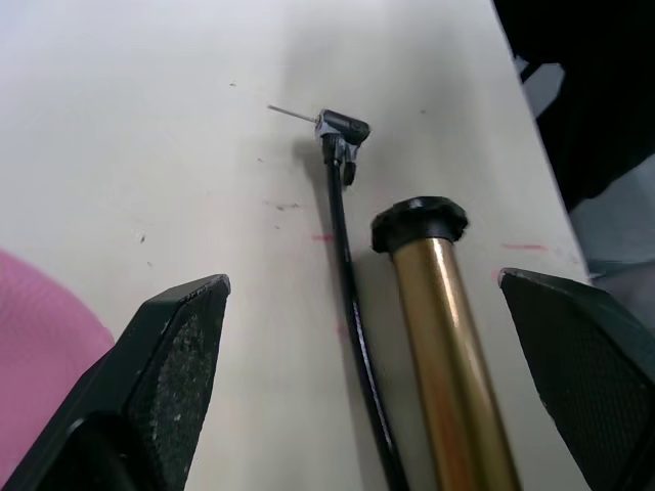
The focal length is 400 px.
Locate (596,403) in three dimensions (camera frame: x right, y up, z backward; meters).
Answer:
(0.045, -0.027, -0.067)

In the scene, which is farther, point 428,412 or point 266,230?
point 266,230

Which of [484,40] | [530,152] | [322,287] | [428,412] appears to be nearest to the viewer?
[428,412]

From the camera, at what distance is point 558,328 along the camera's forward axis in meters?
0.078

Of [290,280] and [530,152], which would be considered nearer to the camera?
[290,280]

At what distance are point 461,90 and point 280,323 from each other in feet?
0.666

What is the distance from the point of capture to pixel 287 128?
9.87 inches

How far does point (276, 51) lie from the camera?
0.296 meters

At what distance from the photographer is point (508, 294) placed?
10.1cm

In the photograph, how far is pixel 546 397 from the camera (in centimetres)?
8.3

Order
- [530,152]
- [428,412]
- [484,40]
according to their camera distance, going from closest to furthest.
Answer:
1. [428,412]
2. [530,152]
3. [484,40]

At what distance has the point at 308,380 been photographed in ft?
0.546

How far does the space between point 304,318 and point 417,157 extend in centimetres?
11.9

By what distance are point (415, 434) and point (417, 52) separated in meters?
0.262

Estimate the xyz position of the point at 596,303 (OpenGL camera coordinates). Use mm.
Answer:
(48, -10, -71)

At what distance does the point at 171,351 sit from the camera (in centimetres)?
6.7

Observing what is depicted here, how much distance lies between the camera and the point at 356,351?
0.171m

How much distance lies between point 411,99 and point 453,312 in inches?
6.51

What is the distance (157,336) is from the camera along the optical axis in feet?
0.214

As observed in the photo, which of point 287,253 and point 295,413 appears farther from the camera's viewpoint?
point 287,253

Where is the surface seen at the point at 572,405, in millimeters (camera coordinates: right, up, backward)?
(46, -30, -74)

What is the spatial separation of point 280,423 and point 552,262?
151mm

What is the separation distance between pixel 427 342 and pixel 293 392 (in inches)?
2.27
